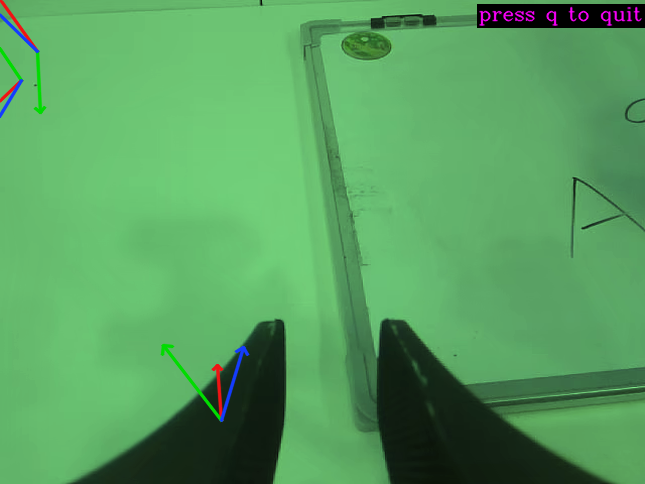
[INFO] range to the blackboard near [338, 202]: 40 cm
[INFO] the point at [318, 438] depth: 30 cm
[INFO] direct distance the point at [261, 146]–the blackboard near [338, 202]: 10 cm
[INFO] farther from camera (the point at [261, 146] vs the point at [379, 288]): the point at [261, 146]
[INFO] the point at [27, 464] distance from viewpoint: 29 cm
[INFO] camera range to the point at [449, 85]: 50 cm
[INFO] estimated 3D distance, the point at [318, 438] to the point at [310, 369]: 4 cm
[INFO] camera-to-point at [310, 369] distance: 32 cm
